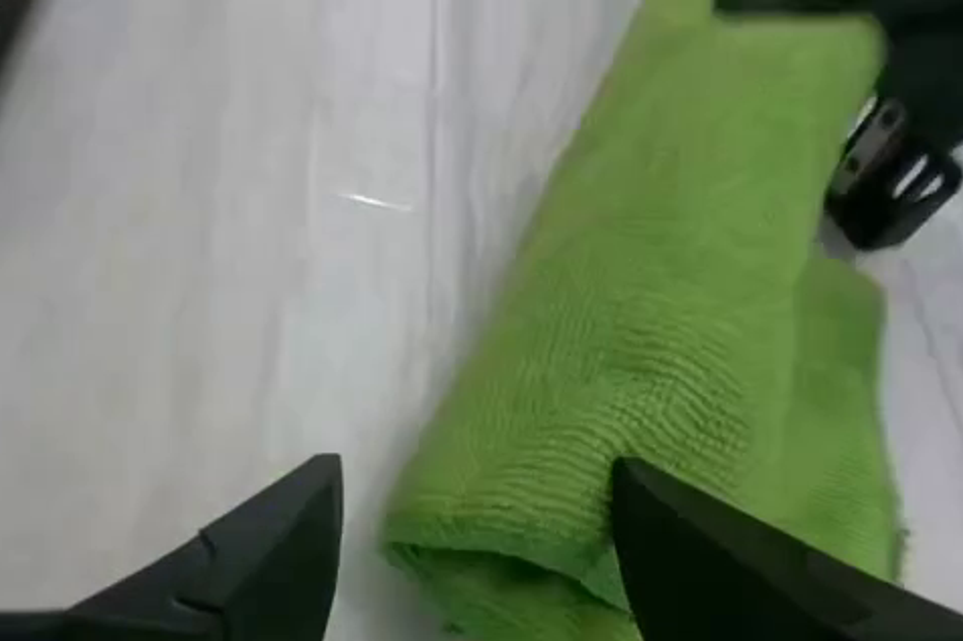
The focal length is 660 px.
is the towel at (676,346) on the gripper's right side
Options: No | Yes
Yes
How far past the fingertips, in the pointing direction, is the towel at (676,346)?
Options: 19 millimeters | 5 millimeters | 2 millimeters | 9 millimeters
19 millimeters
